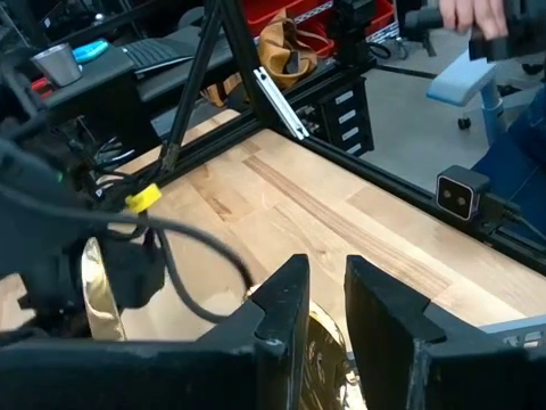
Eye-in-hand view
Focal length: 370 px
Say which is more distant from the camera: the surface at (203,179) or the surface at (303,215). Format: JSON
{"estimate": "surface at (203,179)"}

What's the depth of the surface at (240,181) in this frame? (in mm) Format: JSON
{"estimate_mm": 608}

Which has the lower depth value, the surface at (415,128) or the surface at (331,303)? Format: JSON
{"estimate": "surface at (331,303)"}

Does the surface at (361,24) or the surface at (291,331) sit farther from the camera? Format: JSON
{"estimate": "surface at (361,24)"}

The surface at (291,331) from the surface at (415,128), distance? (in mm) Format: JSON
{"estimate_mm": 2134}

